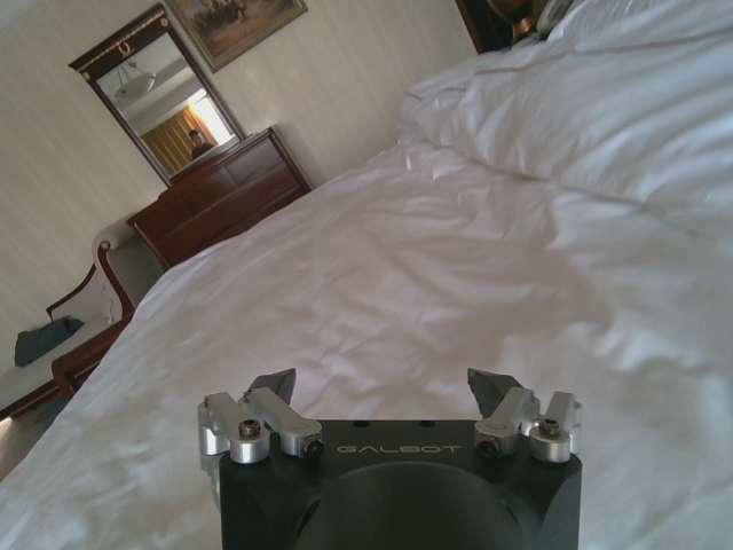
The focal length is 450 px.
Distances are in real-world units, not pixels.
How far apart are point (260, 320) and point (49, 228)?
3441 mm

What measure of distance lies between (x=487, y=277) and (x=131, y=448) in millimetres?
524

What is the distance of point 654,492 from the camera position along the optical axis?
23.2cm

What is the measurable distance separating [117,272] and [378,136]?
81.21 inches

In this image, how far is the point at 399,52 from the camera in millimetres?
3233

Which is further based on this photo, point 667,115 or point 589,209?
point 589,209

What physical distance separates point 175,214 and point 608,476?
3.141 metres

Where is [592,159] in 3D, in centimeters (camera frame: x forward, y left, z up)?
(49.1, -25.3, 13.1)

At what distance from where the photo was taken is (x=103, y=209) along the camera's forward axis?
11.059 feet

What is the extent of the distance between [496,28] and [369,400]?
338.9 cm

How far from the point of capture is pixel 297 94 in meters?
3.258

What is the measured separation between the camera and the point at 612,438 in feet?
0.869

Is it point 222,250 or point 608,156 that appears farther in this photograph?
point 222,250

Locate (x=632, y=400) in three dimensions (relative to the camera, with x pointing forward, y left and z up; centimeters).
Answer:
(27.5, -16.7, -7.5)

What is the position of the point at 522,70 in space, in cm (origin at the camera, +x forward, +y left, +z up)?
(72.8, -26.2, 34.1)

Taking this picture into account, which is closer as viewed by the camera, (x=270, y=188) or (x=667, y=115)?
(x=667, y=115)

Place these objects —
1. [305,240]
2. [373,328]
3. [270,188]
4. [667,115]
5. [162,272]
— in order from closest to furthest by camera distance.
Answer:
[667,115]
[373,328]
[305,240]
[270,188]
[162,272]

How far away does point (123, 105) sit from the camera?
3.109 metres

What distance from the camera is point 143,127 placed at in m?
3.175

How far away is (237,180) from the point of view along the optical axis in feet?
9.800

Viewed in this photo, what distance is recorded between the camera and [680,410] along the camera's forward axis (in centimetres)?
25.5

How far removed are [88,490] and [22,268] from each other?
3691mm

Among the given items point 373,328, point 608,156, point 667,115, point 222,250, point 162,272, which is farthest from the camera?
point 162,272
